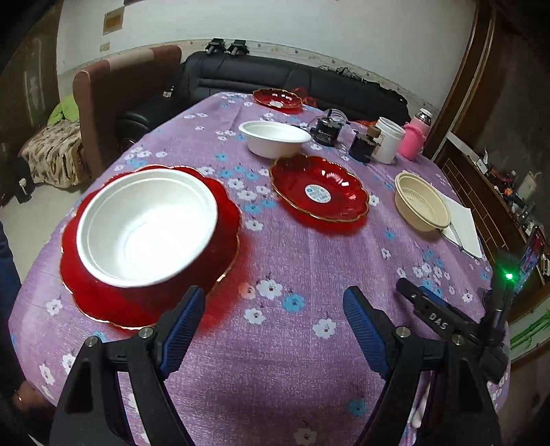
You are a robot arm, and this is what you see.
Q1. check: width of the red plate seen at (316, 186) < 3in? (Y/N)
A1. N

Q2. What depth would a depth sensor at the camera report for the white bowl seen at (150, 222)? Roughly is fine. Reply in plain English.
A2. The distance between the lens and the white bowl seen at (150, 222) is 9in.

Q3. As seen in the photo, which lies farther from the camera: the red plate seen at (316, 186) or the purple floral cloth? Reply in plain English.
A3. Measured from the camera, the farther of the red plate seen at (316, 186) and the purple floral cloth is the red plate.

